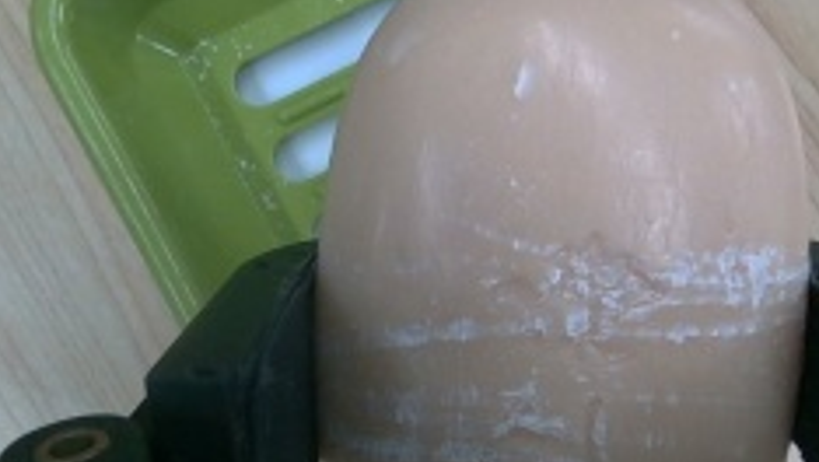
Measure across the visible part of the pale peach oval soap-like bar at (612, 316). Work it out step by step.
Real size ≈ 5.4 cm
Edge pixels: (320, 316), (803, 316)
Apparent size = 803 - 320 = 483 px
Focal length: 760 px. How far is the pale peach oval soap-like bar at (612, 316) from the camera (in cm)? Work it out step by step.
Depth = focal length * real size / apparent size = 760 * 5.4 / 483 = 8.5 cm
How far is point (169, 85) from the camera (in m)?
0.151
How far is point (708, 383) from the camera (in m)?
0.081
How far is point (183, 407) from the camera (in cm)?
6.7
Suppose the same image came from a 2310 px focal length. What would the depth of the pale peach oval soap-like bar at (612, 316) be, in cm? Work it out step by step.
Depth = focal length * real size / apparent size = 2310 * 5.4 / 483 = 25.8 cm
